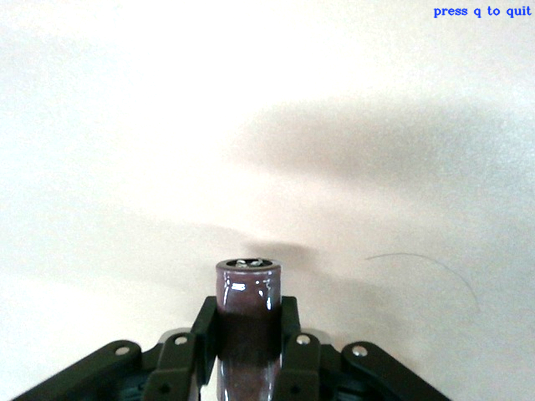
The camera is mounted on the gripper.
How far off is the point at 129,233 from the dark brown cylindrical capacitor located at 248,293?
The point at 129,233 lies at a distance from the dark brown cylindrical capacitor located at 248,293 of about 9.2 centimetres.
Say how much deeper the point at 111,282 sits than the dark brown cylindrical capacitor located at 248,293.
The point at 111,282 is more remote from the camera than the dark brown cylindrical capacitor located at 248,293 by 6.4 centimetres.
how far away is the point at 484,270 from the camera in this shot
The picture puts the point at 484,270 at a depth of 16.2 centimetres.
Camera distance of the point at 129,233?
The point at 129,233 is at a depth of 18.8 centimetres.
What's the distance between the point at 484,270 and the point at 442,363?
Between the point at 484,270 and the point at 442,363, the distance is 5.9 centimetres.
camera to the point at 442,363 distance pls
From where the picture was taken, the point at 442,363 is about 17.9 centimetres away.
